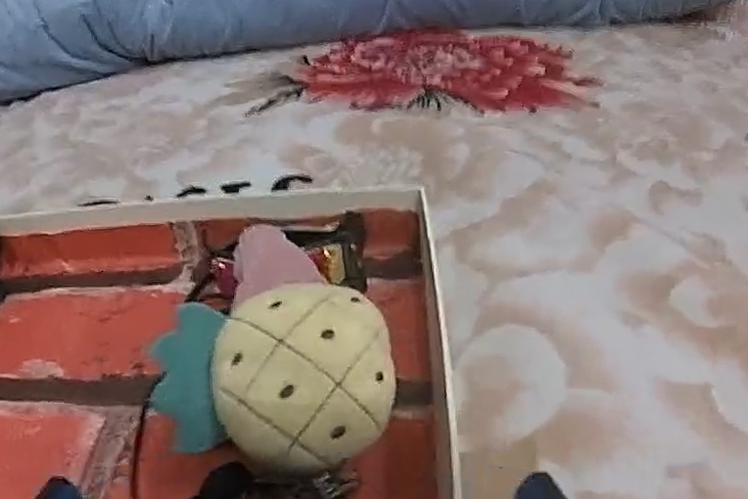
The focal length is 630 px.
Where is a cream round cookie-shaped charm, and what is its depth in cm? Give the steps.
Position in the image: (301, 370)
Edge pixels: (292, 283), (313, 473)
Apparent size = sqrt((313 - 292)^2 + (473 - 283)^2) = 191 px
Physical size ≈ 5.9 cm
Distance = focal length * physical size / apparent size = 630 * 5.9 / 191 = 19.5 cm
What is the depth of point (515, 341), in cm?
23.6
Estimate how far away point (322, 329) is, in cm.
18.8
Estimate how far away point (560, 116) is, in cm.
40.2
